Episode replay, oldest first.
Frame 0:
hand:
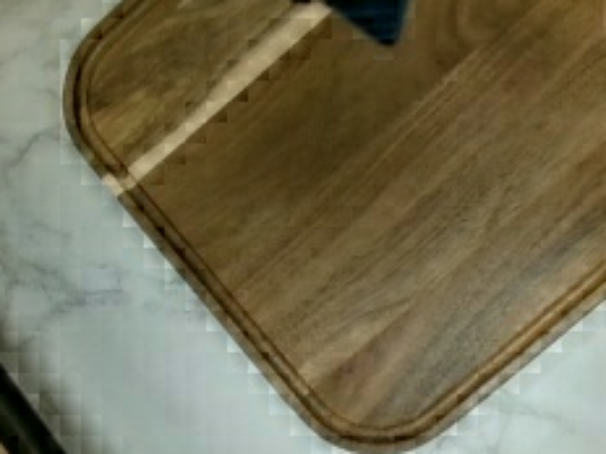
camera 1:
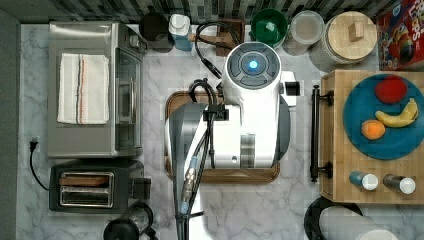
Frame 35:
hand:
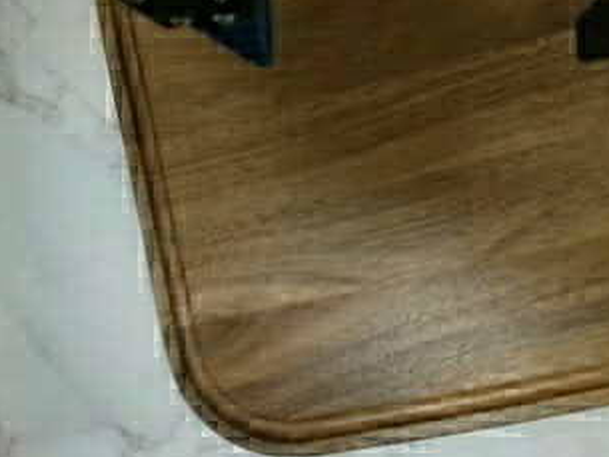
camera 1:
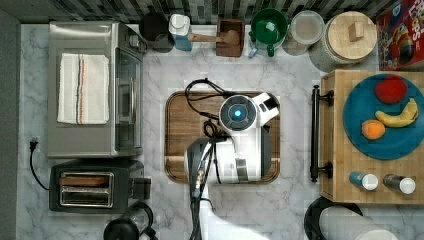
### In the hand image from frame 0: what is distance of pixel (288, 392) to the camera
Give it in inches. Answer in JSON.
{"estimate_in": 17.6}

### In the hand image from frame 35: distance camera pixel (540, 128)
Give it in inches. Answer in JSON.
{"estimate_in": 10.1}

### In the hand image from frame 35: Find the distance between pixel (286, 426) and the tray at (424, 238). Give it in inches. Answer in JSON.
{"estimate_in": 3.9}

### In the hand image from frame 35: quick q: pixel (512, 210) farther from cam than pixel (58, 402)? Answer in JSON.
{"estimate": false}

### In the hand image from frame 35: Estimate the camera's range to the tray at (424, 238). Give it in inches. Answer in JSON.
{"estimate_in": 10.3}

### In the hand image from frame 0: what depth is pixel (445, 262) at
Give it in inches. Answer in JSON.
{"estimate_in": 17.4}

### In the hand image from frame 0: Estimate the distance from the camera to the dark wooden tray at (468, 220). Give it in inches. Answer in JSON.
{"estimate_in": 17.4}

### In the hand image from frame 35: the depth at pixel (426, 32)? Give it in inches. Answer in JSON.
{"estimate_in": 10.5}

